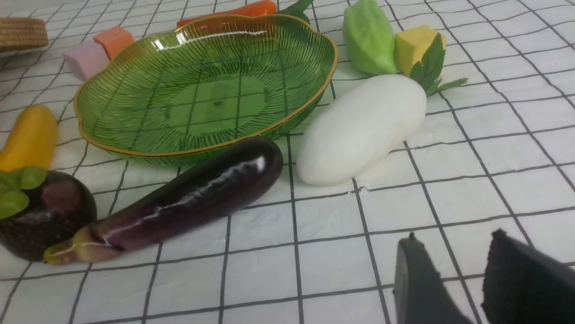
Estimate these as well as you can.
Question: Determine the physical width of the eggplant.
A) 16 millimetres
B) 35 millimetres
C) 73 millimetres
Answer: B

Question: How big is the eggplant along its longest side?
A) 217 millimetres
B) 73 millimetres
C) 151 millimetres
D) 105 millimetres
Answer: C

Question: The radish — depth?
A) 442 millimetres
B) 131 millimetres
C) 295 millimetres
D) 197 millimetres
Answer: C

